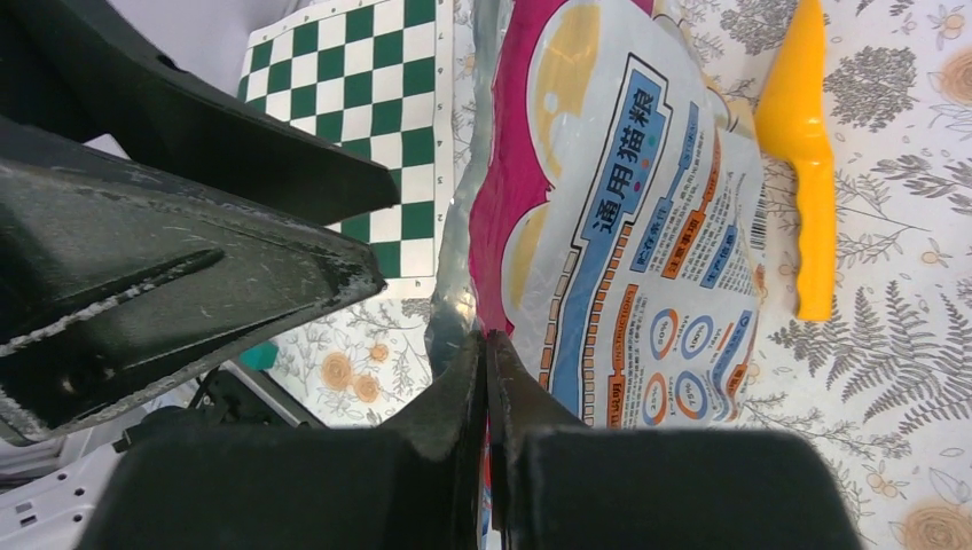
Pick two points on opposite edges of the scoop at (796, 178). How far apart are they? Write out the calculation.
Actual span: about 20.5 cm
Edges: (787, 33), (805, 320)
Span in the image = sqrt((805 - 787)^2 + (320 - 33)^2) = 288 px
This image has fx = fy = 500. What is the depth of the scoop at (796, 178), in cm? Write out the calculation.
Depth = focal length * actual span / span in the image = 500 * 20.5 / 288 = 35.6 cm
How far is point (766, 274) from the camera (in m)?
0.378
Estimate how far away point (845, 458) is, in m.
0.352
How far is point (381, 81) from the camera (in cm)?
51.6
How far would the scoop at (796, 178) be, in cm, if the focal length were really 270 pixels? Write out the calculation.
Depth = focal length * actual span / span in the image = 270 * 20.5 / 288 = 19.2 cm
